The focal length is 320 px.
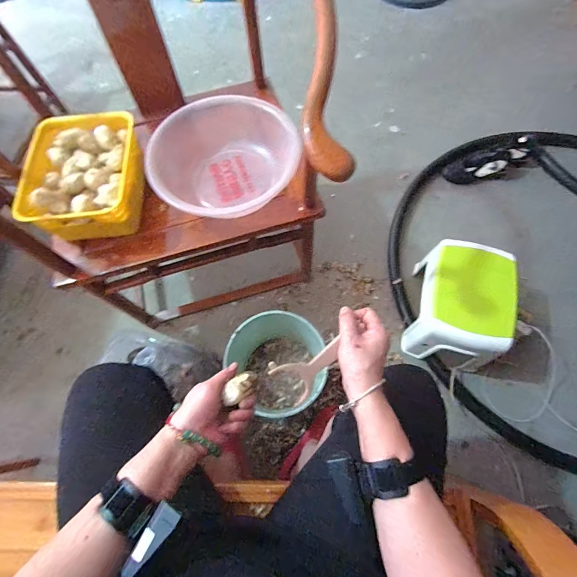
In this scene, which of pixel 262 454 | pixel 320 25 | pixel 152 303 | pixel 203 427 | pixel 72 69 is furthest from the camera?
pixel 72 69

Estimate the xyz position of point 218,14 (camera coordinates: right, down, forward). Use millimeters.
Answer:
(-321, -1253, 1445)

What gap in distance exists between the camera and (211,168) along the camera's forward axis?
28.00 inches

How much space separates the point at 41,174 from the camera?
2.080ft

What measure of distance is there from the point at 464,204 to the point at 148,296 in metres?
1.162

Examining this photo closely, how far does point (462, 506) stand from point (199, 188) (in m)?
0.756

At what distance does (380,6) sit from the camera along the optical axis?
1.624 meters

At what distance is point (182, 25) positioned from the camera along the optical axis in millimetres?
1360

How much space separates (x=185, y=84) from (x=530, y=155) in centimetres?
145.6

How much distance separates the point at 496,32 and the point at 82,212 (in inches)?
79.36

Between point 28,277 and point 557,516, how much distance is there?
63.51 inches

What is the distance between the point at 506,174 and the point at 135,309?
1334 millimetres

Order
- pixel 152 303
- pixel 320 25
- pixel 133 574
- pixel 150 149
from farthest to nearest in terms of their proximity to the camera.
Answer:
pixel 152 303
pixel 150 149
pixel 320 25
pixel 133 574

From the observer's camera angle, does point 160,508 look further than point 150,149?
No

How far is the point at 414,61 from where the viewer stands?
137.1 centimetres

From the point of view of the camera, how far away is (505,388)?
0.906m

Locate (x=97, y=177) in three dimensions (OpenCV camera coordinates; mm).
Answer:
(-368, -214, 607)

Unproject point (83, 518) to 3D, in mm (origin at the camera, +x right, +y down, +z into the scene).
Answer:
(-209, 234, 321)

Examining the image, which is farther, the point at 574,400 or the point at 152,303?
the point at 574,400

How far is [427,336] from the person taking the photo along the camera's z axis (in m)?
0.820

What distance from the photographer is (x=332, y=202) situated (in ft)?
3.778

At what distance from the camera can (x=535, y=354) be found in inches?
34.63

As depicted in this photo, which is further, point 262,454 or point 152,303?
point 152,303
